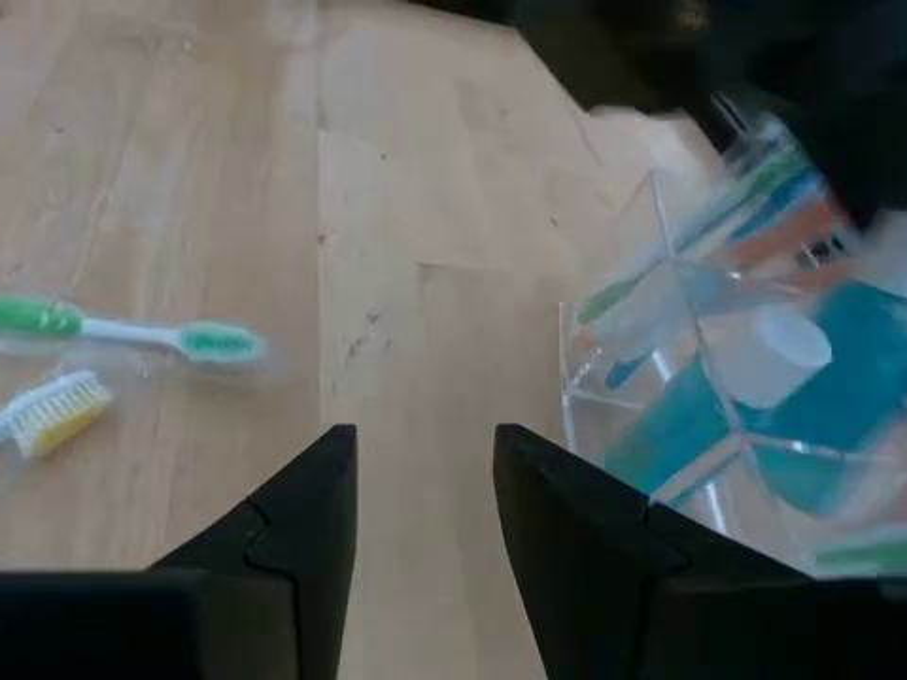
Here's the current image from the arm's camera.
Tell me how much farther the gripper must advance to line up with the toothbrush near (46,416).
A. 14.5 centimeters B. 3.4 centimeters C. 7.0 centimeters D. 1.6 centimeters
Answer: C
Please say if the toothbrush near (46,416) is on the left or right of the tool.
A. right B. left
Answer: B
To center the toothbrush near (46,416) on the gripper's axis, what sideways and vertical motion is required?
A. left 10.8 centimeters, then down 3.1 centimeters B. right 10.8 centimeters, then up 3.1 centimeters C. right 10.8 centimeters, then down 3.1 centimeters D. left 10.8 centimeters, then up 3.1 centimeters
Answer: A
